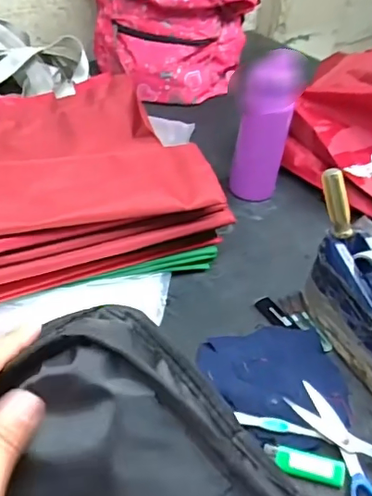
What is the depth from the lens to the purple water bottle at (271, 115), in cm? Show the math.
Edges: (285, 48), (242, 199)
True size across the view ≈ 25.5 cm
Size in pixels = sqrt((285 - 242)^2 + (199 - 48)^2) = 157 px
Focal length ≈ 520 px
Depth = focal length * true size / size in pixels = 520 * 25.5 / 157 = 84.5 cm
